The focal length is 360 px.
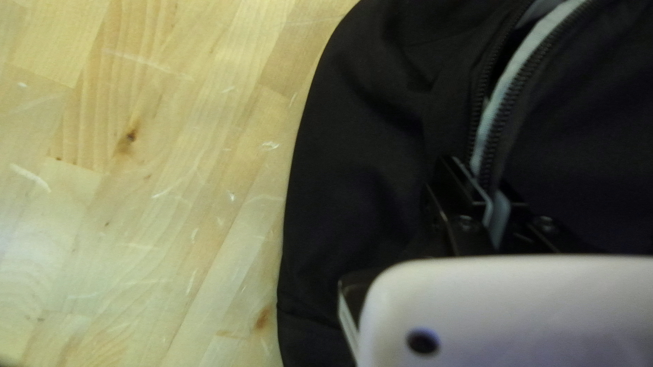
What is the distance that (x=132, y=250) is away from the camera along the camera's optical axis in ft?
0.754

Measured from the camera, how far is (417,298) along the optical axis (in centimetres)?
8.0

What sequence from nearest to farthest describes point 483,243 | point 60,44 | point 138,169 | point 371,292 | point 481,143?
point 371,292 < point 483,243 < point 481,143 < point 60,44 < point 138,169

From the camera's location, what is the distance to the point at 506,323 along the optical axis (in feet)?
0.227

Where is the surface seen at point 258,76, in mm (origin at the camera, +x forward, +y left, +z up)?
(227, 39, 65)

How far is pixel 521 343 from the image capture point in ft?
0.211

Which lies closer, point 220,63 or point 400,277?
point 400,277

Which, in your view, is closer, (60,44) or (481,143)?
(481,143)

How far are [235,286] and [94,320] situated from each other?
9.3cm

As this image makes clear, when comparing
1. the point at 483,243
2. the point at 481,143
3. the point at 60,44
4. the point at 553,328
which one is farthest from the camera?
the point at 60,44

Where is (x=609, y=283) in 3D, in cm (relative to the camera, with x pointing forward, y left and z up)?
(7.9, -6.5, -2.3)

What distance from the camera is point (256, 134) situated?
23.9cm

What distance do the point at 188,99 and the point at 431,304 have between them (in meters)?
0.187

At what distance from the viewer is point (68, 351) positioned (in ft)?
0.768

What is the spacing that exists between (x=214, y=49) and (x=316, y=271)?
0.510 feet

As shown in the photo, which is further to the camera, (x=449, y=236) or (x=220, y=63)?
(x=220, y=63)

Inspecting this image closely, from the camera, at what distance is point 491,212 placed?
0.436ft

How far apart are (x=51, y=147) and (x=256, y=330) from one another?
0.196 metres

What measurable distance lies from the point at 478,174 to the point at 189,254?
0.193m

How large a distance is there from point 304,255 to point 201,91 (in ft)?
0.410

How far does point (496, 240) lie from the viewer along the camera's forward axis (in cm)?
13.3

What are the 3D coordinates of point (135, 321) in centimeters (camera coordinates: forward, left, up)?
(24.7, 12.7, -10.0)

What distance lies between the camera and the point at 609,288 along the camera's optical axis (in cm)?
7.8
